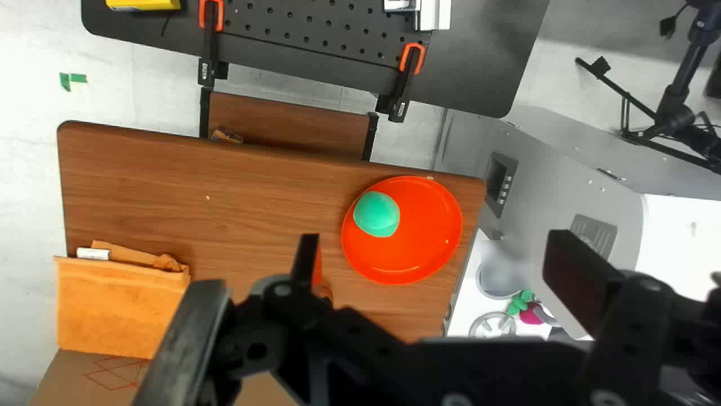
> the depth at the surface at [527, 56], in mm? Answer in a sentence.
Seen from the camera, the surface at [527, 56] lies at a depth of 590 millimeters.
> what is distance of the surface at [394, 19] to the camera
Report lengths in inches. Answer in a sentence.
The z-distance from the camera to the surface at [394, 19] is 21.2 inches.
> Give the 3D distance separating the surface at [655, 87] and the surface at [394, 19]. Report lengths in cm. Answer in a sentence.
The direct distance between the surface at [655, 87] and the surface at [394, 19] works out to 127.9 centimeters.
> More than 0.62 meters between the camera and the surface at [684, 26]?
Yes.
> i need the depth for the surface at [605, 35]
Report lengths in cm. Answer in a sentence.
The surface at [605, 35] lies at roughly 130.0 centimeters from the camera.
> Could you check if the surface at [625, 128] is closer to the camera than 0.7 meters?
No.
